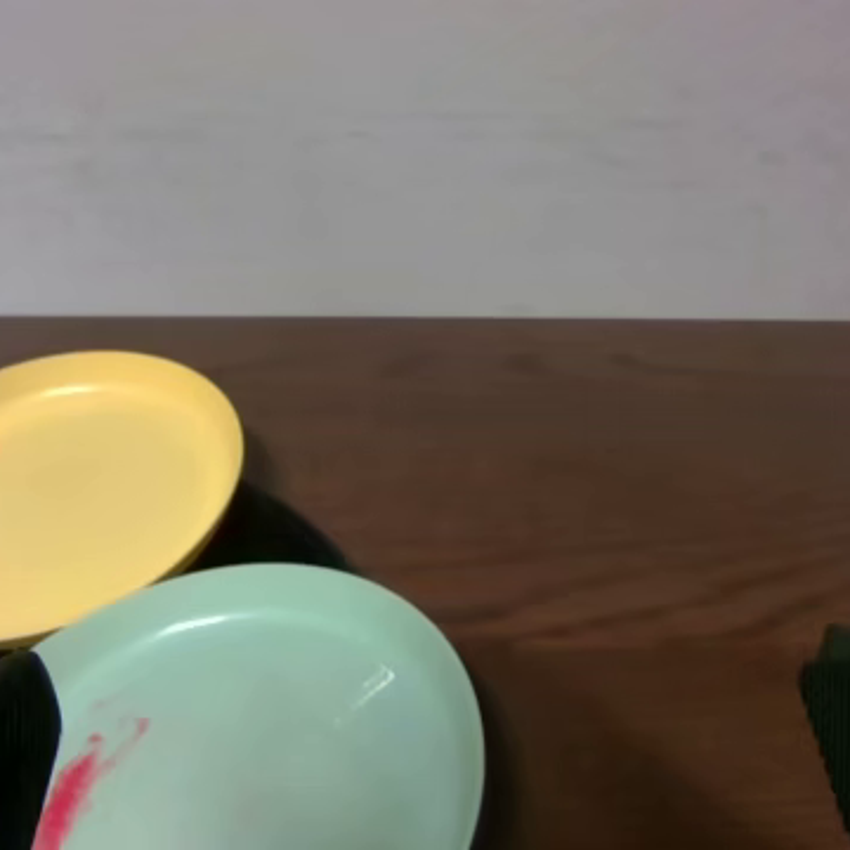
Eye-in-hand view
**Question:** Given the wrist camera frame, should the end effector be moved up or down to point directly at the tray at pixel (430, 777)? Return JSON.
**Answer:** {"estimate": "down"}

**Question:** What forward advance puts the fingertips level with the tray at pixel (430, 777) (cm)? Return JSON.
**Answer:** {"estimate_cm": 9.7}

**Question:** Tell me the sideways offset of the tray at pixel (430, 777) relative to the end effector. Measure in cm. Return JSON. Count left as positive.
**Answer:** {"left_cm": -0.6}

